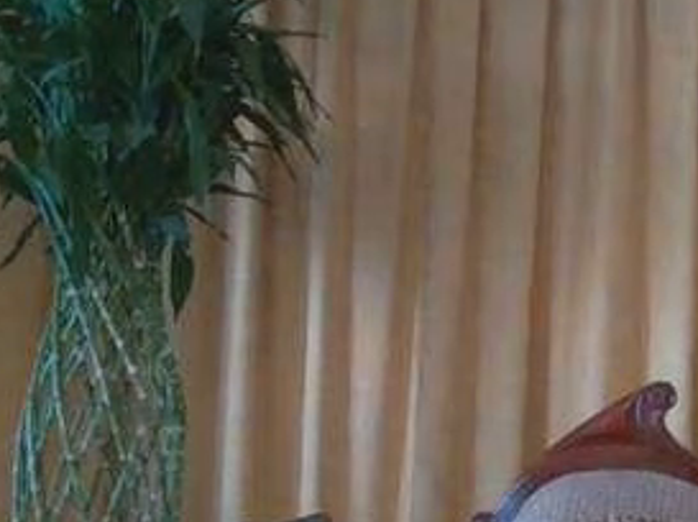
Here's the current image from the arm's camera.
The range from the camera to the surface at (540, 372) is eight feet.
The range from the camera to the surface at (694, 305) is seven feet.
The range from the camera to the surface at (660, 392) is six feet.
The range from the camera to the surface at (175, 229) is six feet.
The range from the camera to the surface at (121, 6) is six feet.
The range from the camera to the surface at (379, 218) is eight feet.
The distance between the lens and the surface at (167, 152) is six feet.
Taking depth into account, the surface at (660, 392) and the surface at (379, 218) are three feet apart.
